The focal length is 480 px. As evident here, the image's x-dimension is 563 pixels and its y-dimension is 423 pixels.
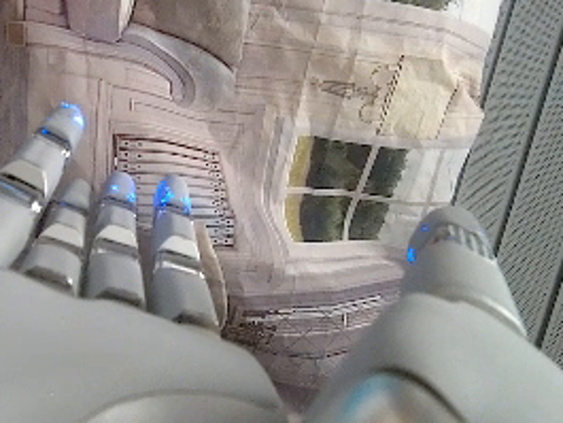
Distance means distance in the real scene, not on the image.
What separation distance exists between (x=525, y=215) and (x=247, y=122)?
1.12 metres

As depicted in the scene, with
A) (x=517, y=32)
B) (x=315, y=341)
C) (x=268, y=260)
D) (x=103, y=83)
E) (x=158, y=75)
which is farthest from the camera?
(x=517, y=32)

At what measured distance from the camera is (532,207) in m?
1.55

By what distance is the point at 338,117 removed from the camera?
0.73 metres

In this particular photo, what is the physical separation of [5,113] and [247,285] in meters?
0.39

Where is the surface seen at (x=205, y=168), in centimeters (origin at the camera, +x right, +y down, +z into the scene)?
(-10.9, -5.5, 65.7)

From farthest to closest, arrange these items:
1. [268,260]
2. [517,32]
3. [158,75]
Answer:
[517,32] > [268,260] > [158,75]

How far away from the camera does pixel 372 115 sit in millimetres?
740

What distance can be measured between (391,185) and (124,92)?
0.45 metres

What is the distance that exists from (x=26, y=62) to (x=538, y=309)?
1441mm

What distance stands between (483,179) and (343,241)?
0.98 metres

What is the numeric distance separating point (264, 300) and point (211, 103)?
27.5cm

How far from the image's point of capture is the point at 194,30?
2.099ft

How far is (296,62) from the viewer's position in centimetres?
68.3

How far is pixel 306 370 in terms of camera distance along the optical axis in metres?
0.79

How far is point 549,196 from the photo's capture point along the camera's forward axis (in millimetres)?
1528

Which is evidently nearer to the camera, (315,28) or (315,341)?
(315,28)

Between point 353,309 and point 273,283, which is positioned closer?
point 273,283

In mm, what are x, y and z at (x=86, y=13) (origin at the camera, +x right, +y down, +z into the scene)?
(-243, -230, 547)

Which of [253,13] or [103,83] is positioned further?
[253,13]

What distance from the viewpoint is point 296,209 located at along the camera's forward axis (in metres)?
0.77

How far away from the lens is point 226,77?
66.8 cm

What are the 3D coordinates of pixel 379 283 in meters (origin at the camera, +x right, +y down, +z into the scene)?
(0.146, 0.106, 0.837)
